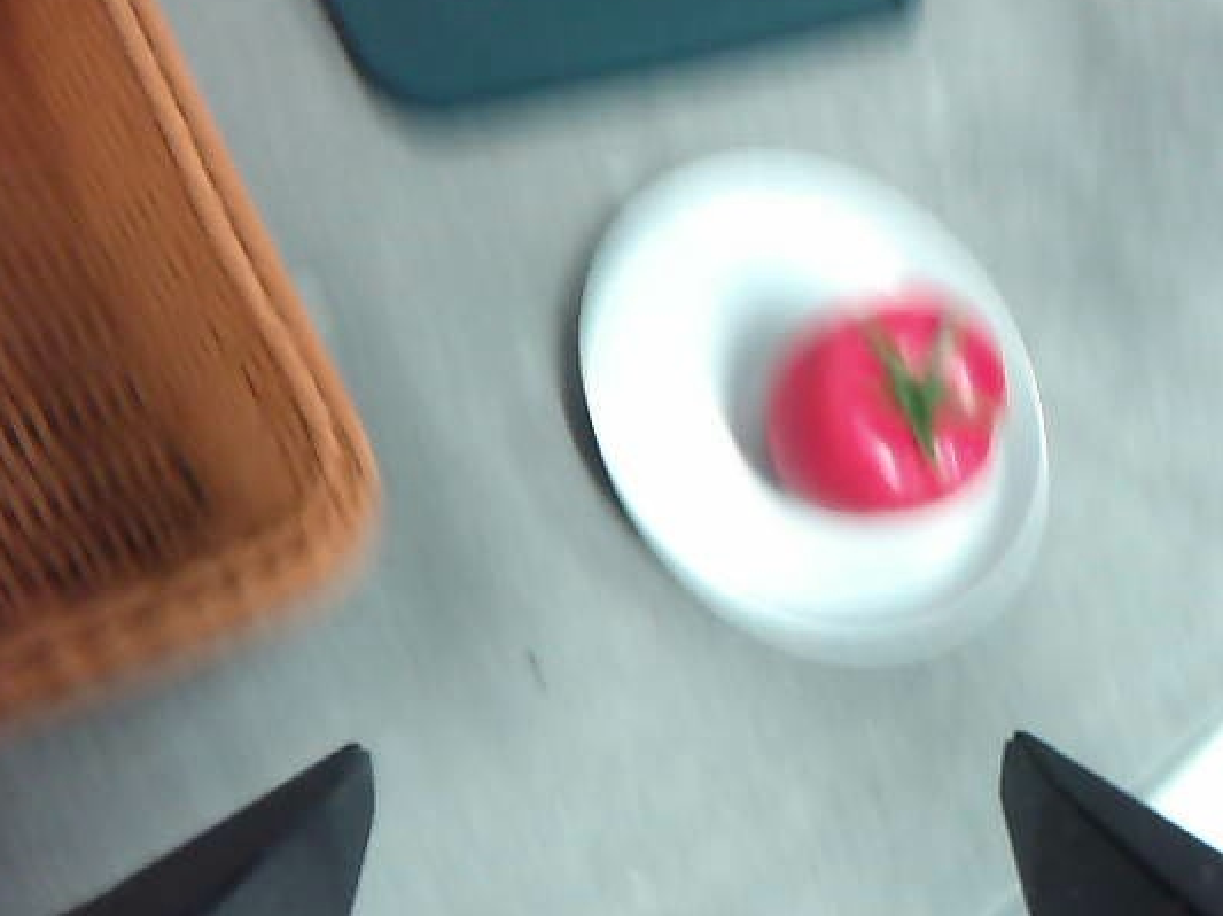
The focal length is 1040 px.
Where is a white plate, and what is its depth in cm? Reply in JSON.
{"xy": [744, 242], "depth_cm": 39.5}
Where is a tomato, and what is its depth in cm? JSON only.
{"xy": [886, 402], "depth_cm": 33.5}
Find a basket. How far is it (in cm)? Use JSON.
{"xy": [157, 458], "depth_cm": 28.9}
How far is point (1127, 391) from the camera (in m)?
0.458
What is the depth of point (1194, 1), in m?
0.573
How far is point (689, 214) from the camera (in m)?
0.380
